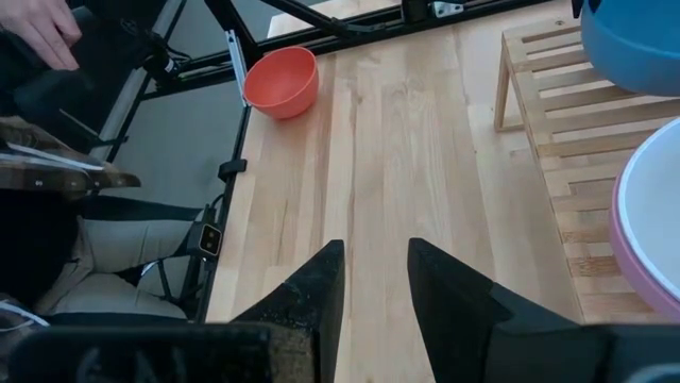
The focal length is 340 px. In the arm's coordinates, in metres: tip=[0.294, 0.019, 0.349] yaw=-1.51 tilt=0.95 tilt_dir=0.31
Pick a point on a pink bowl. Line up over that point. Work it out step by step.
Pink bowl: at (645, 285)
Going straight down, the gripper lands at: (447, 359)
Error right in the picture: about 0.128 m
Error up in the picture: about 0.016 m
Picture right, in the arm's axes = (cos(yaw), sin(yaw)) = (cos(-1.51), sin(-1.51)) = (0.061, -0.998)
Picture up, in the arm's axes = (-sin(yaw), cos(yaw)) = (0.998, 0.061)
Move = error right * picture right + error up * picture up = 0.128 * (0.061, -0.998) + 0.016 * (0.998, 0.061) = (0.024, -0.127) m
Target = tip + move = (0.294, 0.019) + (0.024, -0.127) = (0.318, -0.108) m
Length of the move = sqrt(0.024^2 + (-0.127)^2) = 0.129 m
Already lined up (within 0.02 m)? 0.129 >= 0.02, so no
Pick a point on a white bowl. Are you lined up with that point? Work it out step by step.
White bowl: at (650, 177)
Going straight down, the gripper lands at: (447, 359)
Error right in the picture: about 0.150 m
Error up in the picture: about 0.079 m
Picture right, in the arm's axes = (cos(yaw), sin(yaw)) = (cos(-1.51), sin(-1.51)) = (0.061, -0.998)
Picture up, in the arm's axes = (-sin(yaw), cos(yaw)) = (0.998, 0.061)
Move = error right * picture right + error up * picture up = 0.150 * (0.061, -0.998) + 0.079 * (0.998, 0.061) = (0.088, -0.145) m
Target = tip + move = (0.294, 0.019) + (0.088, -0.145) = (0.382, -0.126) m
Length of the move = sqrt(0.088^2 + (-0.145)^2) = 0.170 m
Lined up (within 0.02 m)? 0.170 >= 0.02, so no
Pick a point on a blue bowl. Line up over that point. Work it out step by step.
Blue bowl: at (631, 28)
Going straight down, the gripper lands at: (447, 359)
Error right in the picture: about 0.219 m
Error up in the picture: about 0.258 m
Picture right, in the arm's axes = (cos(yaw), sin(yaw)) = (cos(-1.51), sin(-1.51)) = (0.061, -0.998)
Picture up, in the arm's axes = (-sin(yaw), cos(yaw)) = (0.998, 0.061)
Move = error right * picture right + error up * picture up = 0.219 * (0.061, -0.998) + 0.258 * (0.998, 0.061) = (0.271, -0.203) m
Target = tip + move = (0.294, 0.019) + (0.271, -0.203) = (0.565, -0.184) m
Length of the move = sqrt(0.271^2 + (-0.203)^2) = 0.339 m
Already lined up (within 0.02 m)? 0.339 >= 0.02, so no
